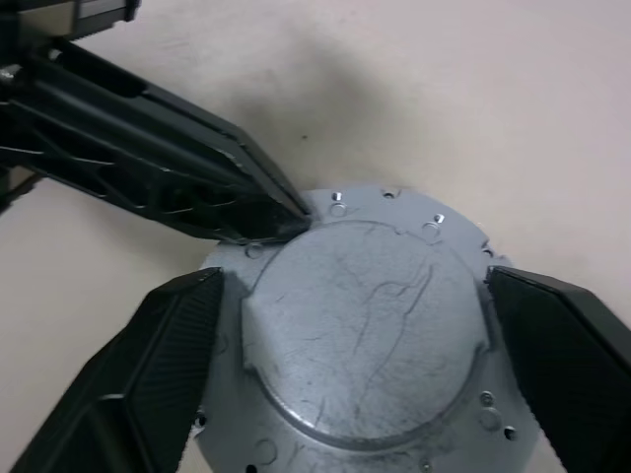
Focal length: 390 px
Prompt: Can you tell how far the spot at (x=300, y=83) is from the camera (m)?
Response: About 0.180 meters.

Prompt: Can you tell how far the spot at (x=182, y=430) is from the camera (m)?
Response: About 0.069 meters.

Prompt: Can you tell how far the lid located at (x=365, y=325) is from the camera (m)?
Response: About 0.090 meters.

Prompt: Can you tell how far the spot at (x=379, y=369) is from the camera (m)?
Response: About 0.085 meters.

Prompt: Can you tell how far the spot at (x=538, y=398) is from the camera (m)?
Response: About 0.074 meters.

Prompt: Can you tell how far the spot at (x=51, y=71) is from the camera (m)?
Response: About 0.083 meters.

